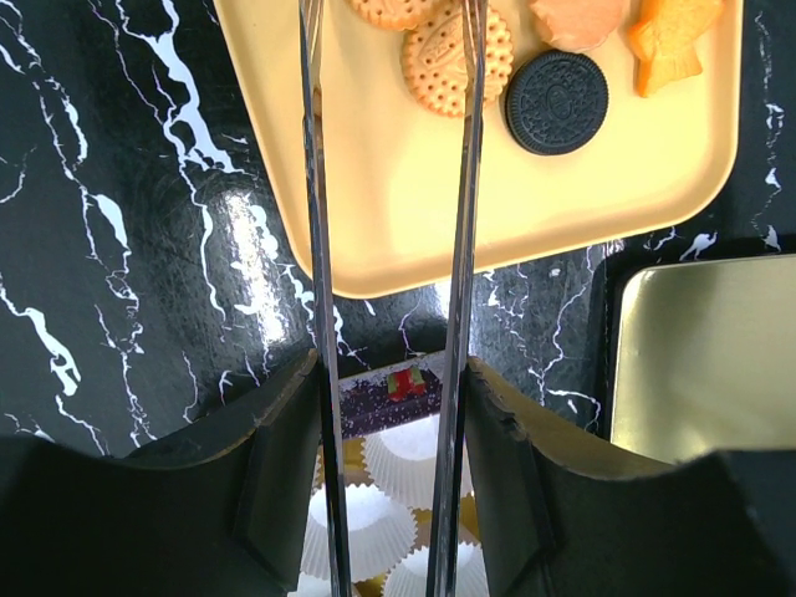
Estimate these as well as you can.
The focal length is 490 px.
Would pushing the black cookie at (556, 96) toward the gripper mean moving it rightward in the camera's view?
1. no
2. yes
1
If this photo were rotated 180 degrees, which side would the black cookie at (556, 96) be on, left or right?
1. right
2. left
2
